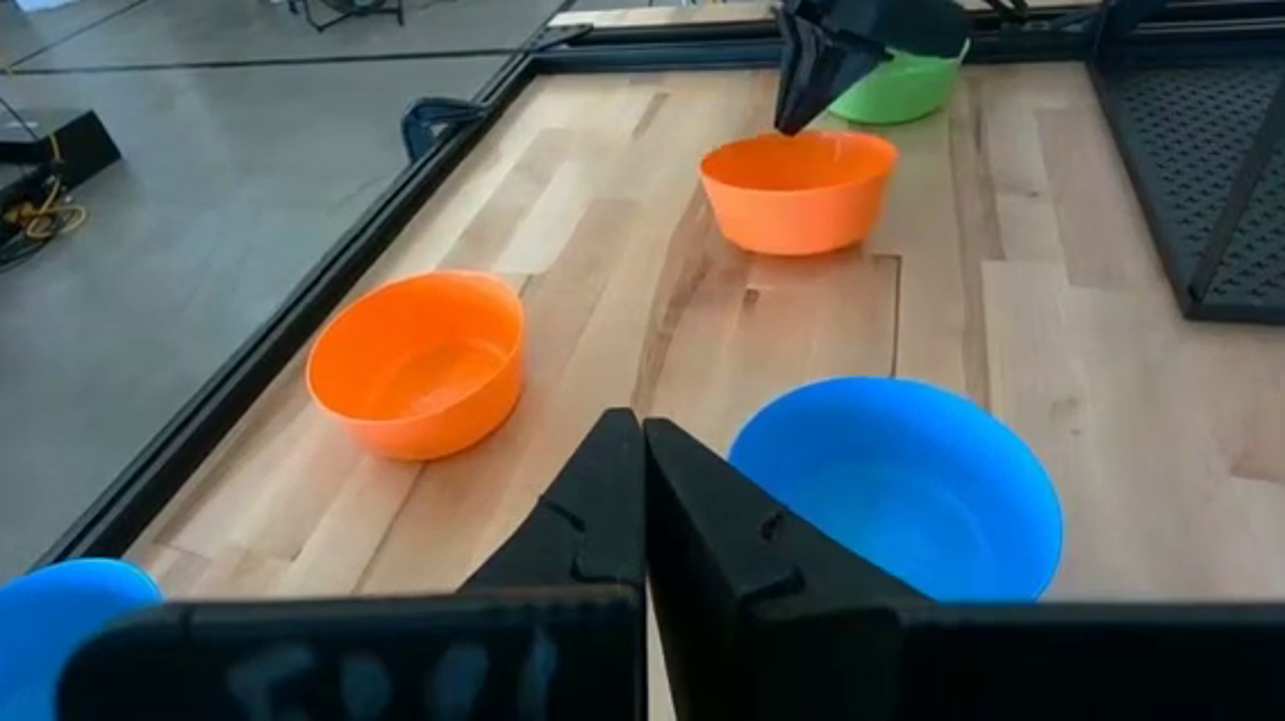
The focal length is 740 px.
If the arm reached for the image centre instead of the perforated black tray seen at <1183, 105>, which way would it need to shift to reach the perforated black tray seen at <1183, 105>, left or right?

Right.

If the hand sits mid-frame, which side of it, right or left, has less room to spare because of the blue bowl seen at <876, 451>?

Right.

